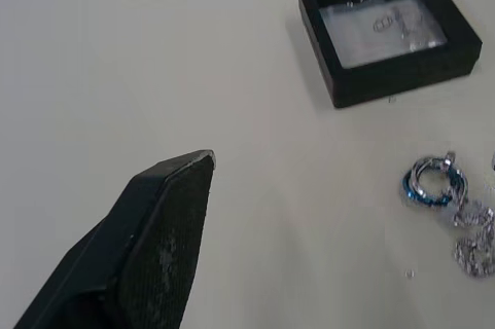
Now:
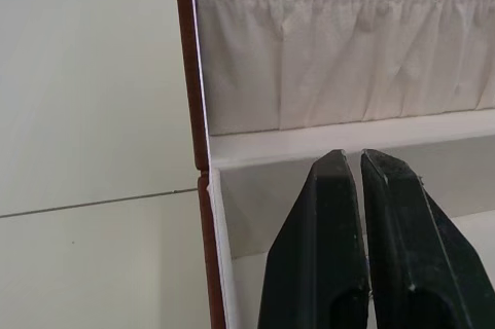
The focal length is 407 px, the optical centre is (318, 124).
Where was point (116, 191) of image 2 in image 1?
out of view
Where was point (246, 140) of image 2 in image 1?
out of view
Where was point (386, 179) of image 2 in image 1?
on the gripper
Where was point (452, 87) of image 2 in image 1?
out of view
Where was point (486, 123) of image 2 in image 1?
out of view
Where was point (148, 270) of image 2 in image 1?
out of view
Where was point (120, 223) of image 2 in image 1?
out of view
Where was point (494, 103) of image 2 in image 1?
out of view
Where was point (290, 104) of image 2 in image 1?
out of view
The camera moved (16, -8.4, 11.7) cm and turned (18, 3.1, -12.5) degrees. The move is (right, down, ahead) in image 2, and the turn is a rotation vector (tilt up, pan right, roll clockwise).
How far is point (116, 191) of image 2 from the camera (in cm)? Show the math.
Match in image 1: out of view, so can't triangulate
Estimated depth ≈ 20.6 cm
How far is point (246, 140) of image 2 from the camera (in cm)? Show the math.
Match in image 1: out of view, so can't triangulate
Estimated depth ≈ 16.2 cm
